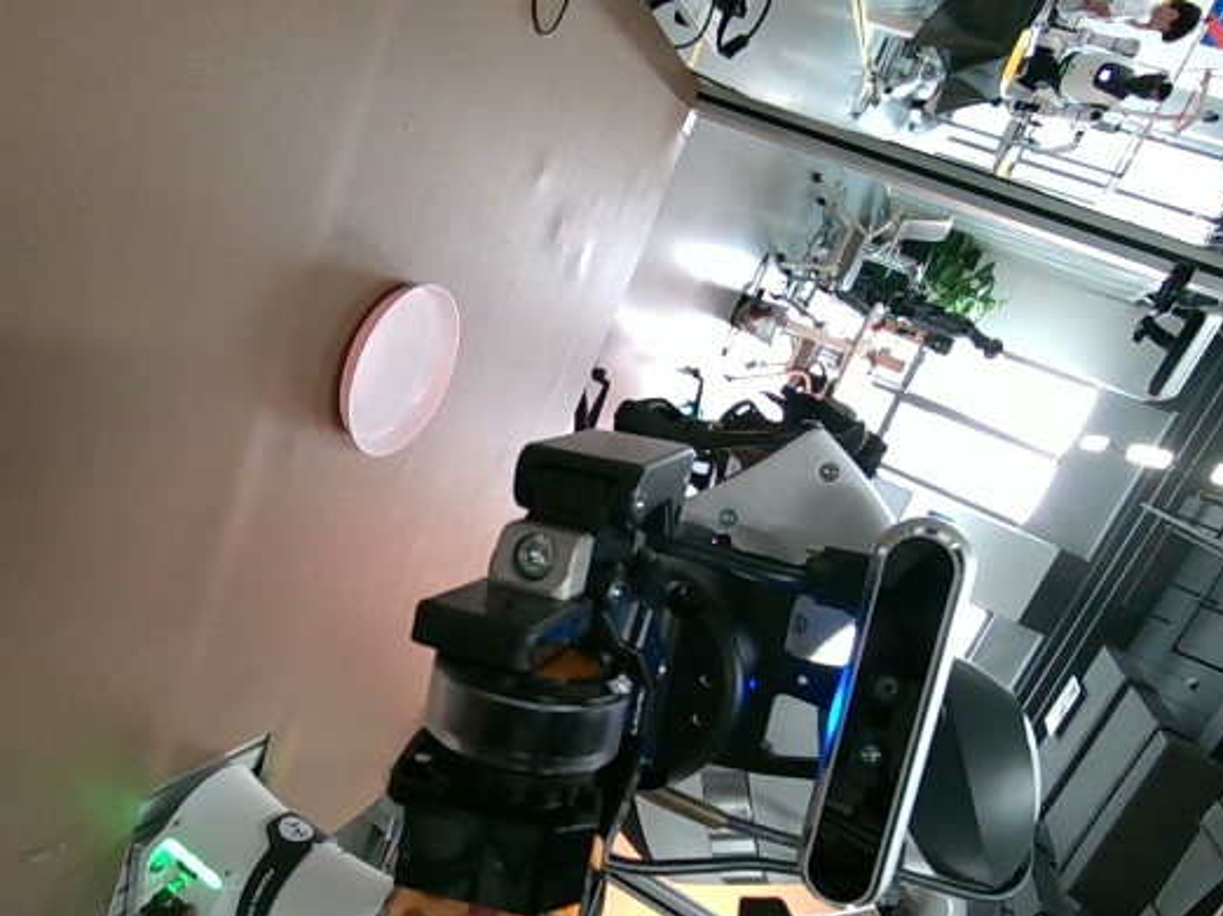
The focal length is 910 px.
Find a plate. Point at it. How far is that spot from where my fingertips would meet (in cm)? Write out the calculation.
Where the fingertips would meet: pixel (475, 915), depth ≈ 16.4 cm
Plate: pixel (401, 357), depth ≈ 93.8 cm
Forward = object depth − fingertip depth = 93.8 − 16.4 = 77.4 cm
Right of the fingertips ≈ -12.4 cm
Down from the fingertips ≈ -28.4 cm
Distance = √(forward² + right² + down²) = √(77.4² + (-12.4)² + (-28.4)²) = 83.4 cm
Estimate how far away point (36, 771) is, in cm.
74.3
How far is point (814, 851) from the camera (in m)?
0.291
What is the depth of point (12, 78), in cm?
47.6
